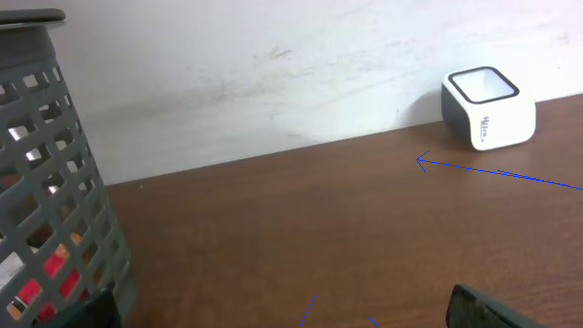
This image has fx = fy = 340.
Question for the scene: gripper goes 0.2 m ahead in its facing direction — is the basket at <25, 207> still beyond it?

No.

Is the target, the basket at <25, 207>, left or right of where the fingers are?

left

